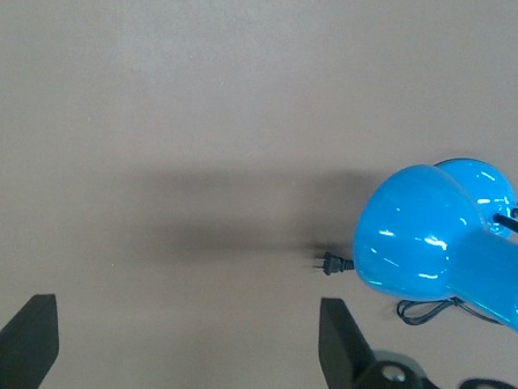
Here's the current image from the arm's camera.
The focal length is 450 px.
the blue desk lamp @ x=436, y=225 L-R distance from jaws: Right: 6.8 inches.
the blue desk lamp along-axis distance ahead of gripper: 6.6 inches.
